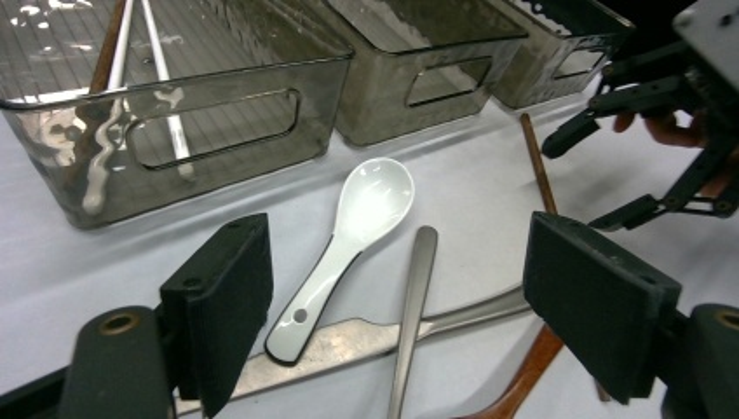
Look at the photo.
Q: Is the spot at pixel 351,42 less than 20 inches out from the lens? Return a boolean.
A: True
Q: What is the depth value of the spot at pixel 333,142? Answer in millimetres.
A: 268 millimetres.
